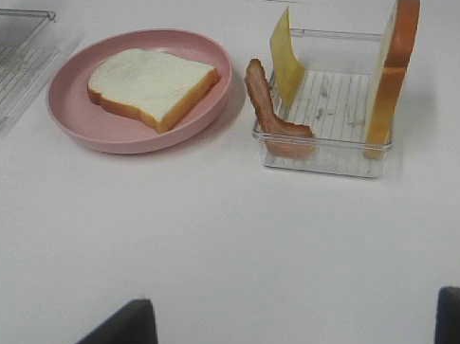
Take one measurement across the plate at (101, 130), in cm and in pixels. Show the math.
Actual span ≈ 19.9 cm
Edge pixels: (48, 91), (229, 91)
Span in pixels = 229 − 48 = 181 px
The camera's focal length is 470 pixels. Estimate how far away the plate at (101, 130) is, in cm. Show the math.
Distance from the camera = focal length × actual span / span in pixels = 470 × 19.9 / 181 = 51.7 cm
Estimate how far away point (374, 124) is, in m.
0.45
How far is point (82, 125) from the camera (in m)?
0.52
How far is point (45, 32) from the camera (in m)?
0.65
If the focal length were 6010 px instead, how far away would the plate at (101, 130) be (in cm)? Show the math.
Distance from the camera = focal length × actual span / span in pixels = 6010 × 19.9 / 181 = 660.8 cm
